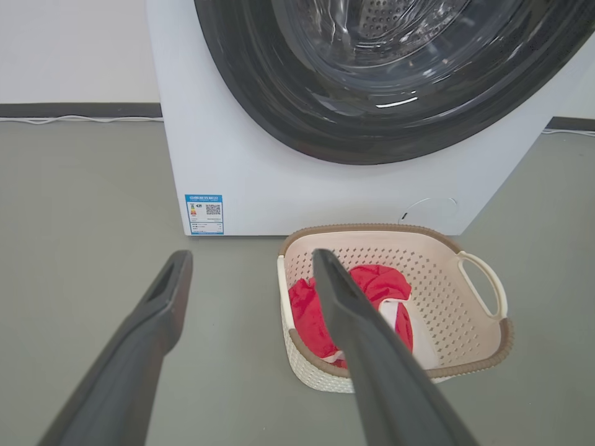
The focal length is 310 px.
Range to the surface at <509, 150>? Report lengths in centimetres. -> The camera is 54.1 centimetres from the surface at <509, 150>.
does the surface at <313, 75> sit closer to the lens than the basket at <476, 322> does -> yes
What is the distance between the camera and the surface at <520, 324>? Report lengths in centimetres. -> It's 59.7 centimetres away.
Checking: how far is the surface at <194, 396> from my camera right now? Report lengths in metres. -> Close to 0.439 metres.
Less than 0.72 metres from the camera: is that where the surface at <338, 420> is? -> yes
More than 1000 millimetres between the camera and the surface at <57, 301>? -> no
